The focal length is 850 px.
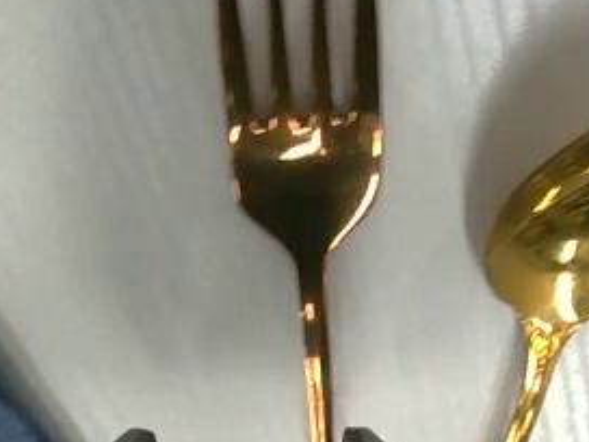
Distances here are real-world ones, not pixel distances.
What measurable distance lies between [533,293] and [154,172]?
0.06 m

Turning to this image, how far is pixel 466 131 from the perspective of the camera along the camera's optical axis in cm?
13.5

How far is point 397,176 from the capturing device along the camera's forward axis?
0.454ft

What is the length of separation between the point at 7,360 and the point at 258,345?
47 millimetres

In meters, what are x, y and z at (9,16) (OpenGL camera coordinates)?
(-0.041, 0.029, -0.124)

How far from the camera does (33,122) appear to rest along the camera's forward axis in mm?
132

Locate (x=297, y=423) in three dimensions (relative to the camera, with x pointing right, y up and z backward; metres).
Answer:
(0.001, -0.041, -0.167)

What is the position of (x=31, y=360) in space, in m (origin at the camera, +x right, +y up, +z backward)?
(-0.050, -0.026, -0.156)

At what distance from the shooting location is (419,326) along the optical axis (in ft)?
0.51

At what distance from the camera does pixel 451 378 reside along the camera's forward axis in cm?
16.1

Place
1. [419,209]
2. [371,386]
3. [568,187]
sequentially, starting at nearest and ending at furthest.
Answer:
[568,187], [419,209], [371,386]

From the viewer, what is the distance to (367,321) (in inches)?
6.04

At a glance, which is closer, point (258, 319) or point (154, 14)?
point (154, 14)

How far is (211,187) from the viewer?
13.8 centimetres

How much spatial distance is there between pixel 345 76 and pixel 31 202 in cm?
5.5

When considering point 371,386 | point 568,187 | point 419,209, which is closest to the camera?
point 568,187

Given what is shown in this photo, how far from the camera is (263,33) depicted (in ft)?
0.41

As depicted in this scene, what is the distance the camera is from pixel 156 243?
5.66 inches

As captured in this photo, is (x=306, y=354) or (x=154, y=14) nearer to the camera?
(x=154, y=14)

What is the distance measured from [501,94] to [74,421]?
0.10 metres

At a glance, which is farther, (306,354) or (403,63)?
(306,354)

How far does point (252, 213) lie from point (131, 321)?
0.107ft

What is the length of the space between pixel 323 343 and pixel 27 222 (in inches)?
2.20
